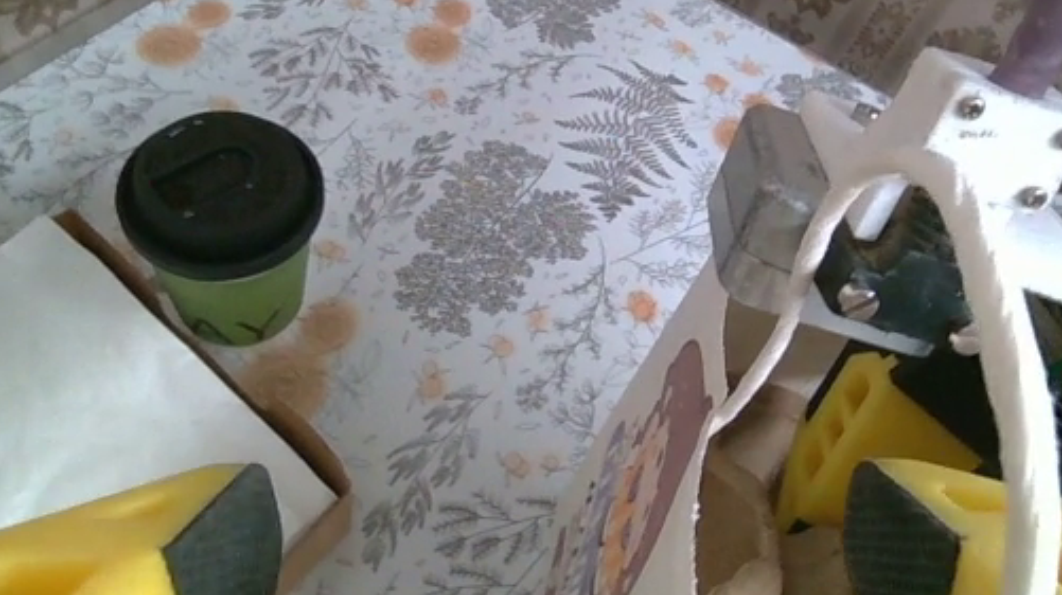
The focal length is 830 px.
For my lab report, what is the width of the takeout coffee (millimetres)?
84
The floral table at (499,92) or the flat cardboard box, which one's closer?
flat cardboard box
